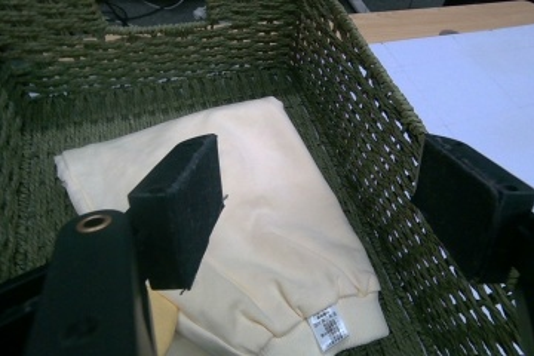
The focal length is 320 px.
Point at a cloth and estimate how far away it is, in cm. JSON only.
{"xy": [285, 267], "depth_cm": 20.2}
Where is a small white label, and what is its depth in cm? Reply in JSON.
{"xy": [327, 325], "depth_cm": 19.0}
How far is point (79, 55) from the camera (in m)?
0.271
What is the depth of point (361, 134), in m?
0.247
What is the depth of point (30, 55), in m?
0.258
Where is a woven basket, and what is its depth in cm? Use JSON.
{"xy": [91, 80], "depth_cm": 29.2}
